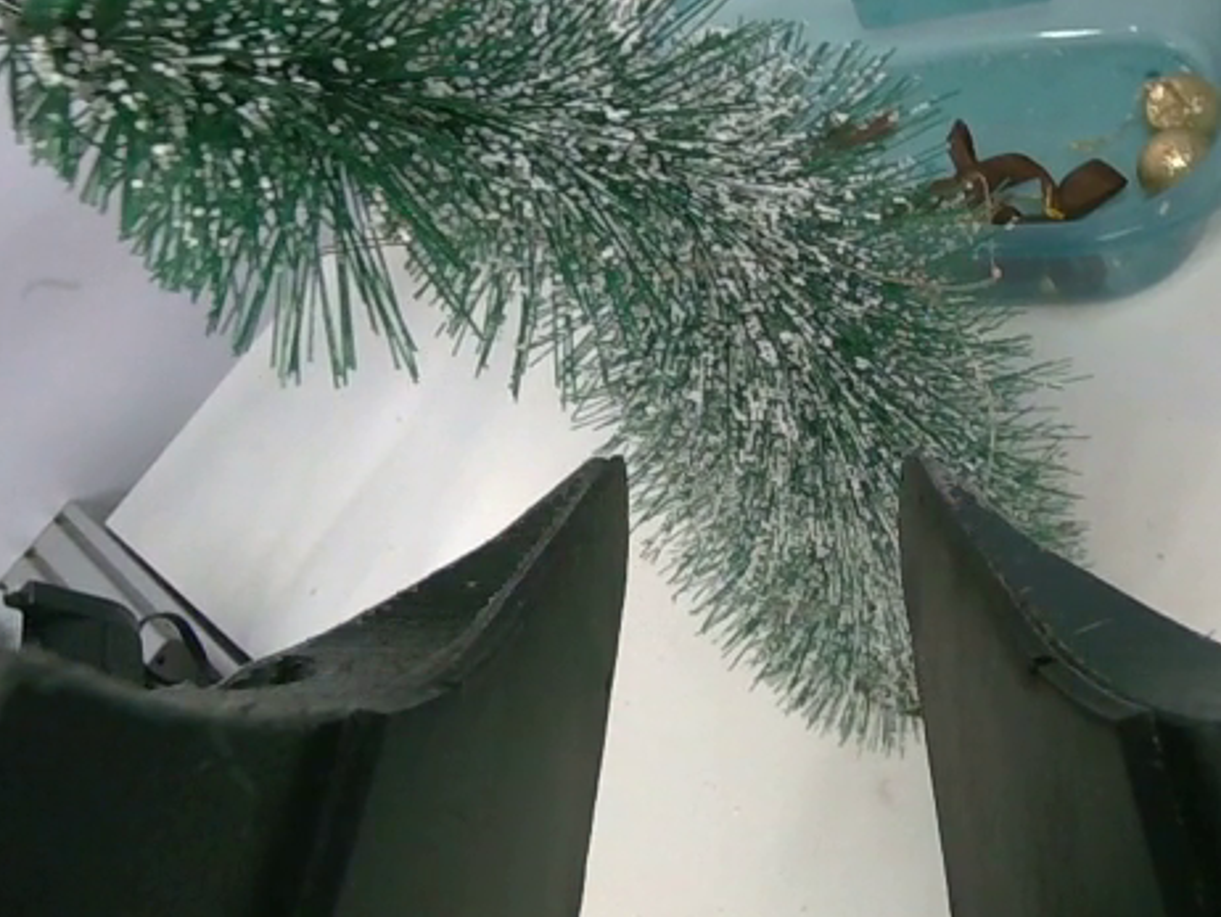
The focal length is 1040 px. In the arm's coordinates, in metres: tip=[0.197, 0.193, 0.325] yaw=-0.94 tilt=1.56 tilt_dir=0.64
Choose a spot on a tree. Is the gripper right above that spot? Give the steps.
Tree: pixel (336, 93)
Spot straight below the gripper: (1106, 901)
Gap right in the image: about -0.030 m
Gap up in the image: about 0.028 m
Image right, in the arm's axes = (cos(yaw), sin(yaw)) = (cos(-0.94), sin(-0.94)) = (0.590, -0.808)
Image up, in the arm's axes = (-sin(yaw), cos(yaw)) = (0.808, 0.590)
Move = gap right * image right + gap up * image up = -0.030 * (0.590, -0.808) + 0.028 * (0.808, 0.590) = (0.005, 0.041) m
New position = tip + move = (0.197, 0.193) + (0.005, 0.041) = (0.202, 0.234) m
Length of the move = sqrt(0.005^2 + 0.041^2) = 0.041 m
Lined up (within 0.02 m)? 0.041 >= 0.02, so no
